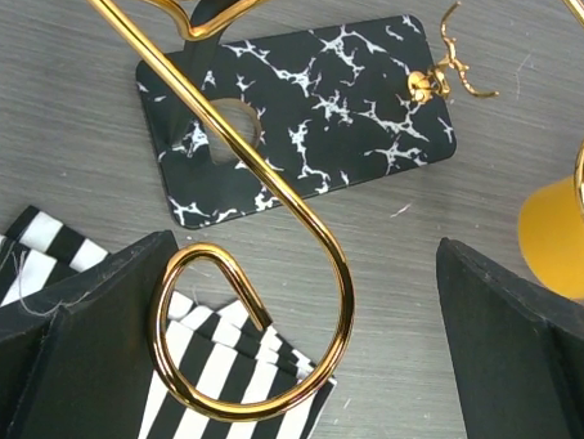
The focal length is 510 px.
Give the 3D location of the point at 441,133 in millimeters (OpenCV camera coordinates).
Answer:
(138, -79, 454)

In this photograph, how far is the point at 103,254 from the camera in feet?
1.26

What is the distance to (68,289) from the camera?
101 mm

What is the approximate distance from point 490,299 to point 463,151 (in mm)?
407

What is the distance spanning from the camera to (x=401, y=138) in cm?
44.3

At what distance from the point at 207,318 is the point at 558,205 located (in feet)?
0.86

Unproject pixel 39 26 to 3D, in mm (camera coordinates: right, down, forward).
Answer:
(-194, -148, 383)

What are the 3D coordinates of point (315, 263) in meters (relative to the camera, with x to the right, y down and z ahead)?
(0.021, 0.037, 0.433)

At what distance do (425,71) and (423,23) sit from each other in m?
0.06

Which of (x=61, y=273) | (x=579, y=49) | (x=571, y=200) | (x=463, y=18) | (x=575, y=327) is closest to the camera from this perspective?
(x=575, y=327)

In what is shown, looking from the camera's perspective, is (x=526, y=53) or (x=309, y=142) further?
(x=526, y=53)

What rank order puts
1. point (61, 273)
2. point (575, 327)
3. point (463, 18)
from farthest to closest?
point (463, 18) → point (61, 273) → point (575, 327)

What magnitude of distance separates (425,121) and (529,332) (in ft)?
1.28

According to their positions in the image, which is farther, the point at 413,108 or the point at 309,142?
the point at 413,108

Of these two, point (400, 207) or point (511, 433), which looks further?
point (400, 207)

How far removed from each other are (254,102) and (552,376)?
0.36 m

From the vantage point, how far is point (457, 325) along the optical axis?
0.13 metres

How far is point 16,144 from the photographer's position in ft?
1.23

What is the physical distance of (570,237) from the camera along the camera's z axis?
30.4 cm

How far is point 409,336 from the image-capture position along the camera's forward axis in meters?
0.45

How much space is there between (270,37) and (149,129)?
0.412 ft

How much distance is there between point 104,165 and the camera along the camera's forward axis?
391 mm

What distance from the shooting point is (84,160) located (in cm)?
38.7
